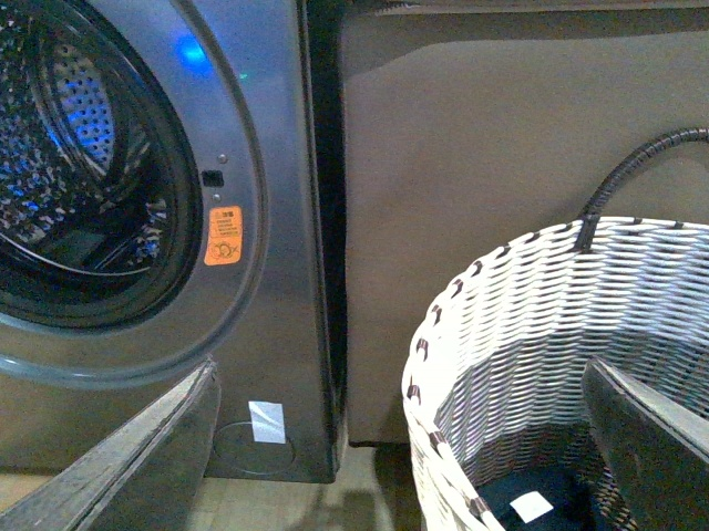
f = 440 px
Q1. If we only count the gripper's forward direction, how far is the white woven basket at (609, 288) from the fingertips?
A1. ~27.8 cm

Q2. Do I correct left or right to get aligned with the white woven basket at (609, 288)?
A2. right

Q3. How far across, left or right, is the washing machine at (185, 270) from the jaws?
A3. left: 17.8 cm

Q4. After going 60 cm forward, am I still short of the washing machine at (185, 270)? Return a boolean.
A4. false

